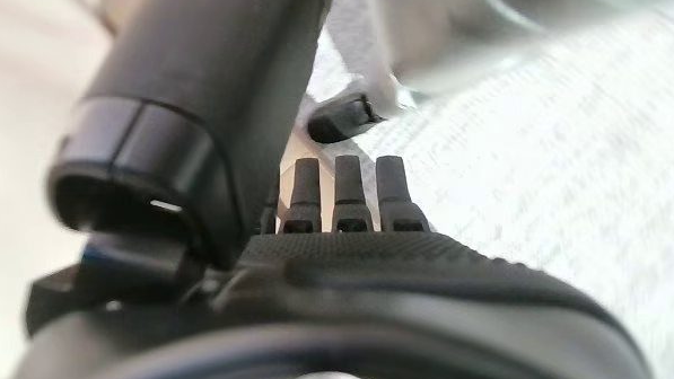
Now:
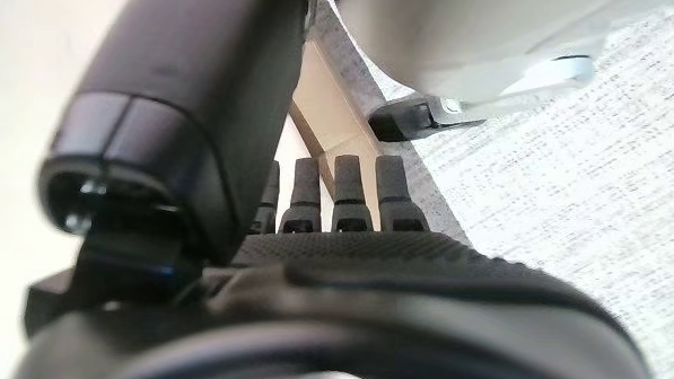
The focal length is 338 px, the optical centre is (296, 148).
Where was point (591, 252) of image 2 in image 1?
[539, 206]
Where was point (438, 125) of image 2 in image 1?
[377, 118]
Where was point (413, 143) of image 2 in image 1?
[355, 141]
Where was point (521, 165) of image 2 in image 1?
[461, 141]
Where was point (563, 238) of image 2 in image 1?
[513, 199]
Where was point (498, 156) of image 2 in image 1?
[438, 136]
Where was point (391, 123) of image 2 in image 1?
[328, 124]
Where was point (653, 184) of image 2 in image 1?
[578, 131]
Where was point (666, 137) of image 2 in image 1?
[580, 85]
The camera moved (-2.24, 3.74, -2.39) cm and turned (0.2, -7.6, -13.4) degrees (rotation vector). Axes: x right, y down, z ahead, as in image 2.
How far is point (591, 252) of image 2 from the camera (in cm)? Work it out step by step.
Match in image 1: (539, 206)
Lens distortion: small
With the camera's turn undone = (539, 206) rotated by (-0.2, 7.6, 13.4) degrees = (591, 280)
Disparity in y = 280 - 252 = 28 px
Pixels from centre = 280 - 148 = 132 px
Depth = (focal length * move down - pixels from centre * move ahead) / disparity = (338 * 3.74 - 132 * (-2.39)) / 28 = (1264.12 - (-315.48)) / 28 = 1579.6 / 28 = 56.4 cm
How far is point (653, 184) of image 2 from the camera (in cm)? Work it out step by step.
Match in image 1: (578, 131)
Lens distortion: small
With the camera's turn undone = (578, 131) rotated by (-0.2, 7.6, 13.4) degrees = (659, 210)
Disparity in y = 210 - 184 = 26 px
Pixels from centre = 210 - 148 = 62 px
Depth = (focal length * move down - pixels from centre * move ahead) / disparity = (338 * 3.74 - 62 * (-2.39)) / 26 = (1264.12 - (-148.18)) / 26 = 1412.3 / 26 = 54.3 cm
